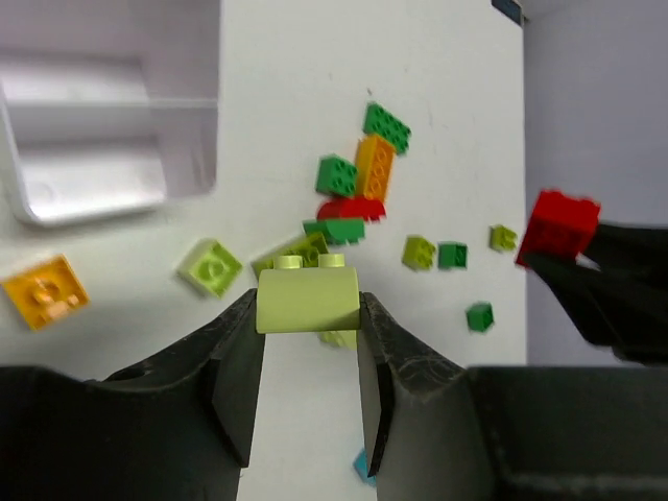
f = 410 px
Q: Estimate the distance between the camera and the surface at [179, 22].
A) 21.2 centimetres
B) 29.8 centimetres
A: A
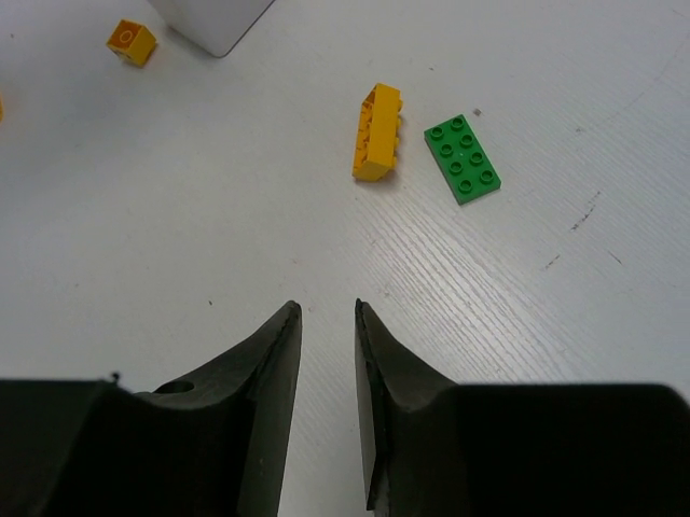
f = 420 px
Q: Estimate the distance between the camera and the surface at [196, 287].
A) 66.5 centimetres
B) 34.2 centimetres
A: B
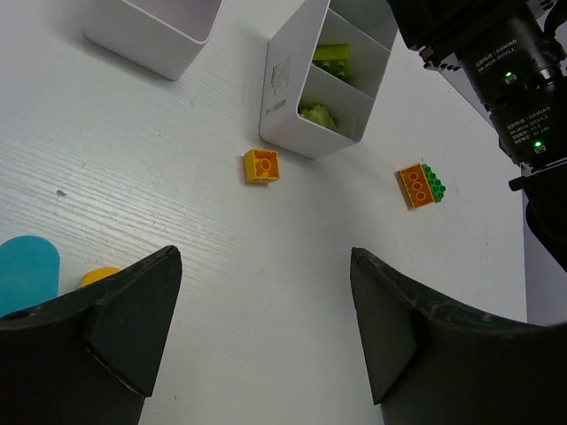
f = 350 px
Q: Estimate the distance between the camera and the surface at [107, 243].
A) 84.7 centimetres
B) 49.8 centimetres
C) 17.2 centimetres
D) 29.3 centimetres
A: D
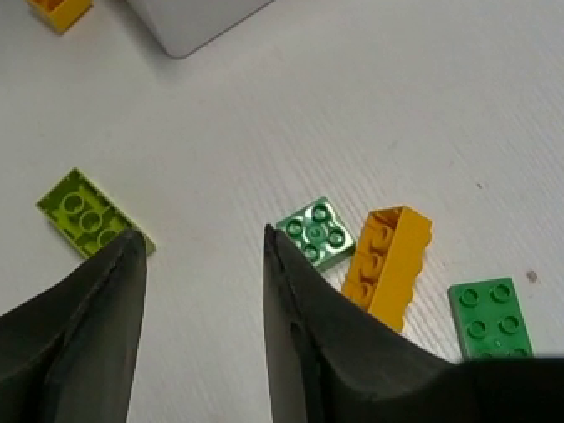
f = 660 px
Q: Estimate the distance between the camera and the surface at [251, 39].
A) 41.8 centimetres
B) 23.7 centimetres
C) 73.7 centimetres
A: A
